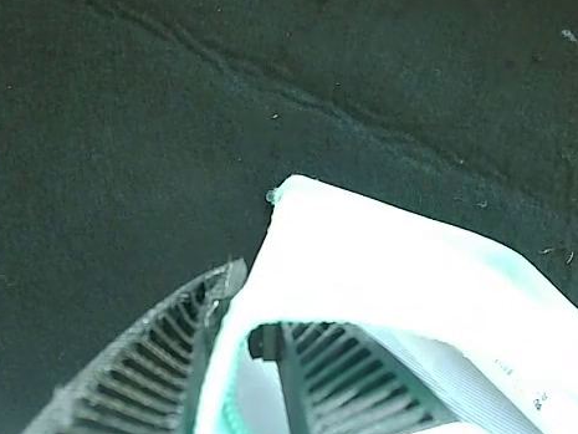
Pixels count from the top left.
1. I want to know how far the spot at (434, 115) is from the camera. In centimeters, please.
about 25.4 centimeters
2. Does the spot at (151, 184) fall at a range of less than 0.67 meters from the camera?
yes
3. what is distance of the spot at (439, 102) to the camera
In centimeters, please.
about 25.4 centimeters
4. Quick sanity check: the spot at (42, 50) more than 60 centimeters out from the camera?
no
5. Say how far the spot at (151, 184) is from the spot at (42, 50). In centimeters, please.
about 8.6 centimeters
